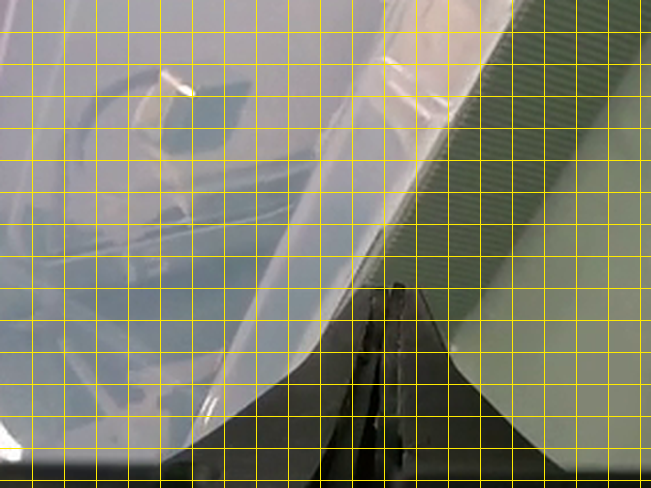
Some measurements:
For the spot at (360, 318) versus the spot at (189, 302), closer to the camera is the spot at (360, 318).
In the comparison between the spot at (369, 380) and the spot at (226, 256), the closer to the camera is the spot at (369, 380).
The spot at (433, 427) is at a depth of 87mm.
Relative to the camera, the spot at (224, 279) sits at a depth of 328mm.
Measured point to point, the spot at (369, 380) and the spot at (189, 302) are 232mm apart.
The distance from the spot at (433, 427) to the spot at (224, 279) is 245mm.
